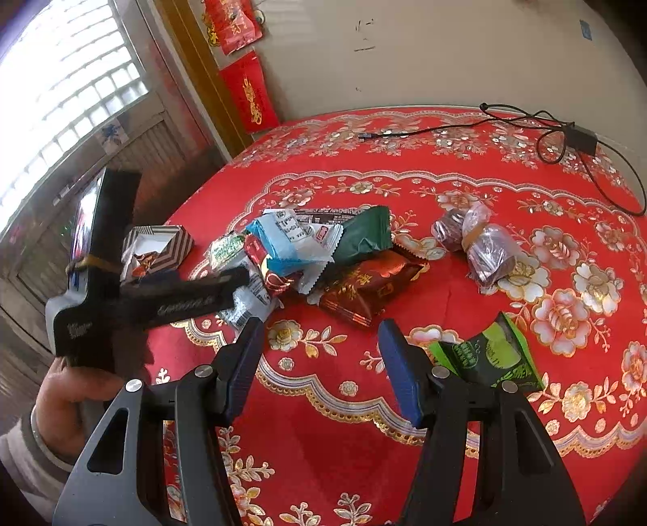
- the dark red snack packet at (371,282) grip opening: 1.5 inches
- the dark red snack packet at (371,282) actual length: 2.5 inches
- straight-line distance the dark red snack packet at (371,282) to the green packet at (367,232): 1.6 inches
